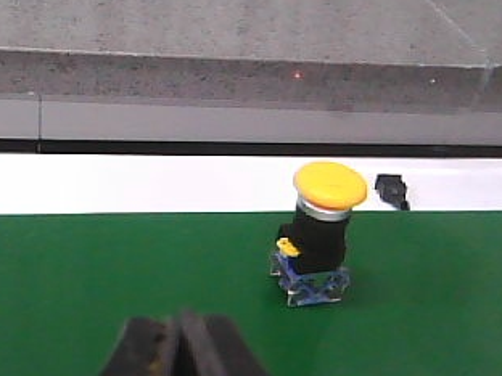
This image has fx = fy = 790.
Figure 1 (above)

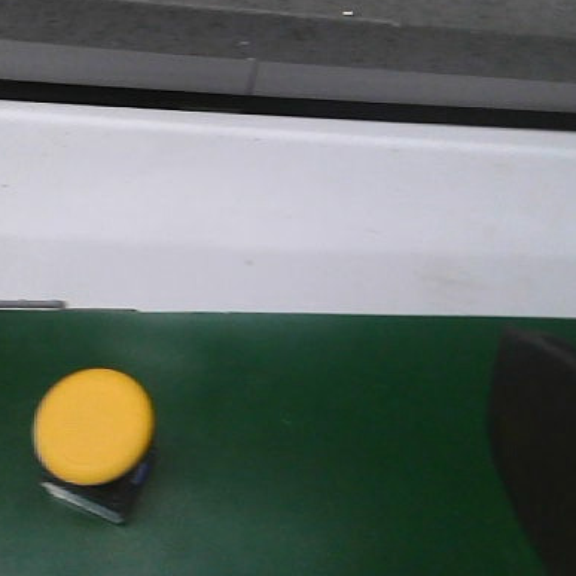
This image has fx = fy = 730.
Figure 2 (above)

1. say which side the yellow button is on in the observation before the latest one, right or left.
right
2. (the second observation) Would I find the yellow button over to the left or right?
left
